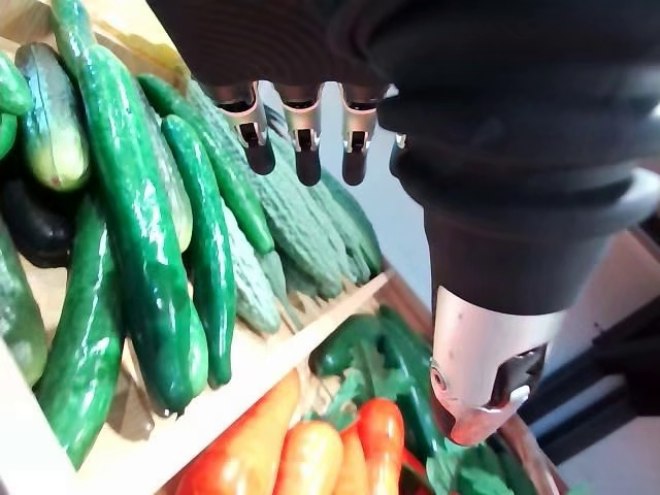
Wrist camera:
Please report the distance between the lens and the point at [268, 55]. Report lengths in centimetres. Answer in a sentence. The distance from the camera to the point at [268, 55] is 8.1cm.
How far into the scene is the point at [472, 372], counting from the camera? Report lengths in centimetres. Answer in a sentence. The photo places the point at [472, 372] at a depth of 11.6cm.
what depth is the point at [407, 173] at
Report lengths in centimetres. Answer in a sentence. Relative to the camera, the point at [407, 173] sits at a depth of 7.5cm.
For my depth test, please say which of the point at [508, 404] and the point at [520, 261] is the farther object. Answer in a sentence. Between the point at [520, 261] and the point at [508, 404], the one that lies farther from the camera is the point at [508, 404].
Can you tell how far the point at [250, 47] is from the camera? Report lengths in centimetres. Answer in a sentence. The range from the camera to the point at [250, 47] is 7.9cm.
